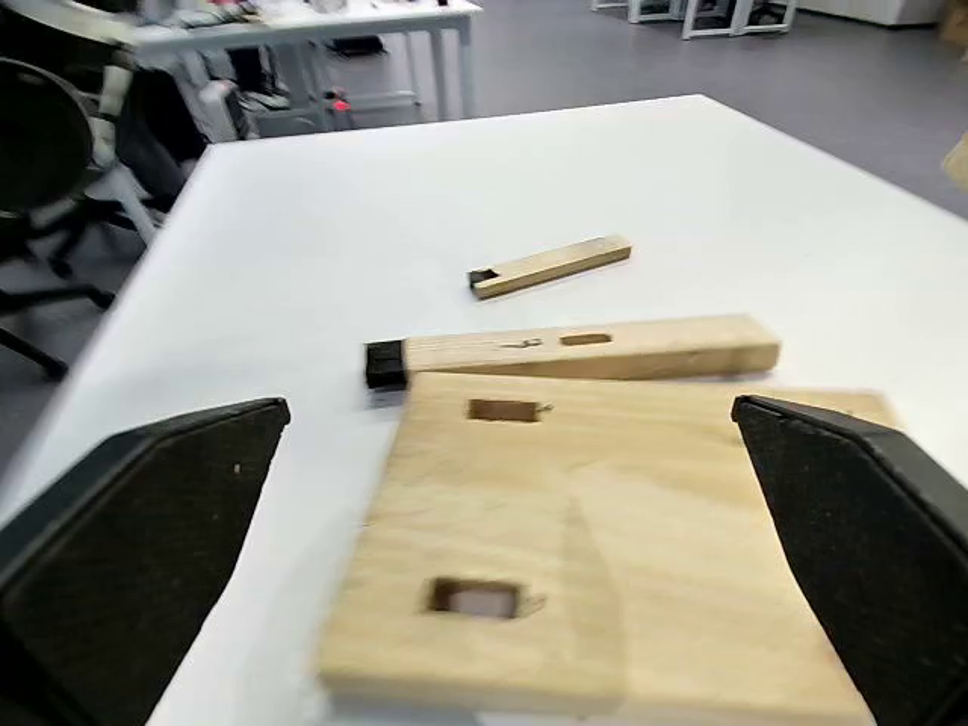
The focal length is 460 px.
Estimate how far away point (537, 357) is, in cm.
26.8
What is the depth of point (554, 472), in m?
0.194
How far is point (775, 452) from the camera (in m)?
0.085
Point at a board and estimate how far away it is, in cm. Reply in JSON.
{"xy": [717, 344], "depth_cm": 26.3}
